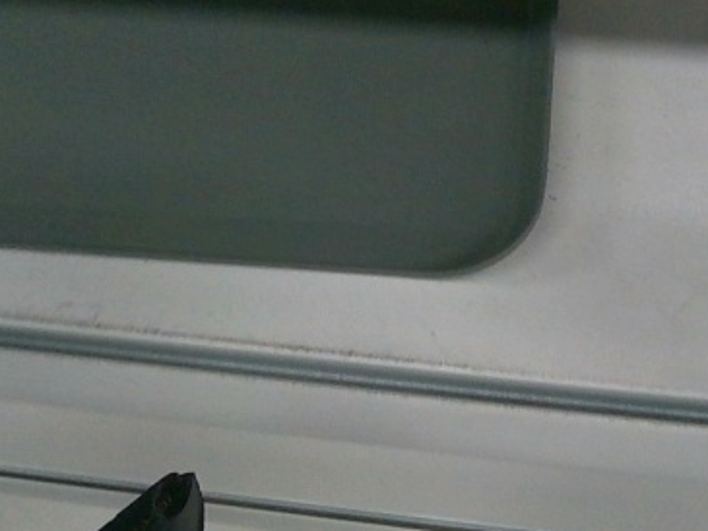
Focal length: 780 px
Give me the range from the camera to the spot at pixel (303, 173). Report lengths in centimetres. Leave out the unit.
25.7

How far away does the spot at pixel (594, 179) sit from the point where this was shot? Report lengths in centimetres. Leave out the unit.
24.4

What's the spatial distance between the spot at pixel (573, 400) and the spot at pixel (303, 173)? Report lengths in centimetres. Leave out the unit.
11.2

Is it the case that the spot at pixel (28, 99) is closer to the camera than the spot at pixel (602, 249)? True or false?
false

